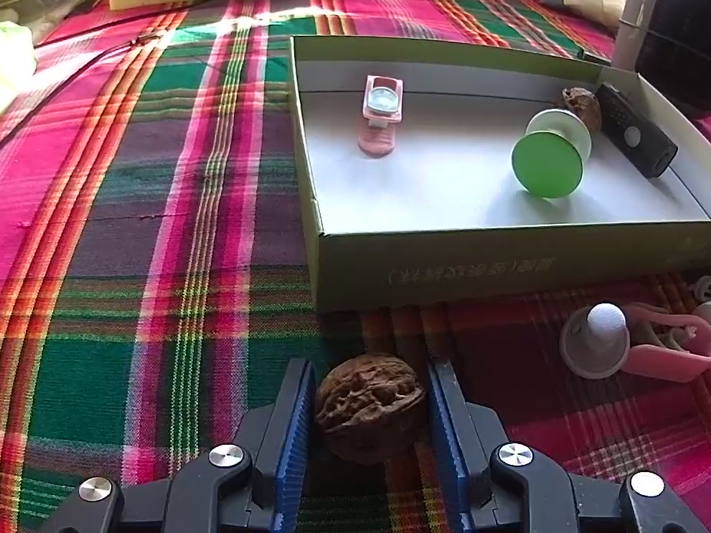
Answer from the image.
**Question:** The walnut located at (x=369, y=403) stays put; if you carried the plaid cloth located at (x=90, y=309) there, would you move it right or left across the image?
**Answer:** right

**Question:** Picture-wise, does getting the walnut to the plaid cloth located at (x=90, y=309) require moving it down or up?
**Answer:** up

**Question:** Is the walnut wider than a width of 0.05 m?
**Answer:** no

